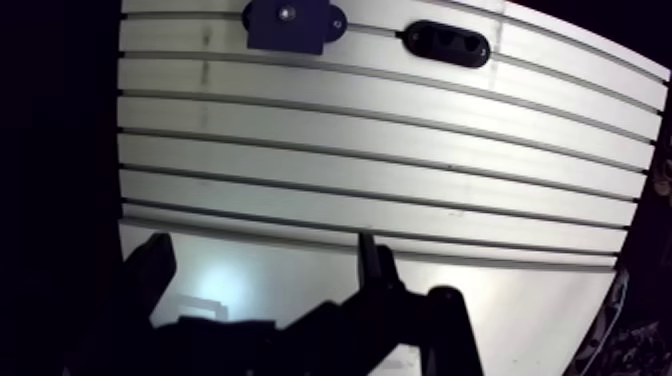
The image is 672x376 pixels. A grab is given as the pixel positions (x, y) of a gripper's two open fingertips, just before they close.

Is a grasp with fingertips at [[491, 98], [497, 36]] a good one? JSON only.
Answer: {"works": false, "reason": "misses"}

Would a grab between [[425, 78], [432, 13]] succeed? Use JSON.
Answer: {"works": false, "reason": "slips"}

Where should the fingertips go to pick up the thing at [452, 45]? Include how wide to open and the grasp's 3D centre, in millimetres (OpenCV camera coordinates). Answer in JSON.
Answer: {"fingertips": [[455, 78], [462, 17]], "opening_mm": 73, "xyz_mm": [145, -172, 396]}

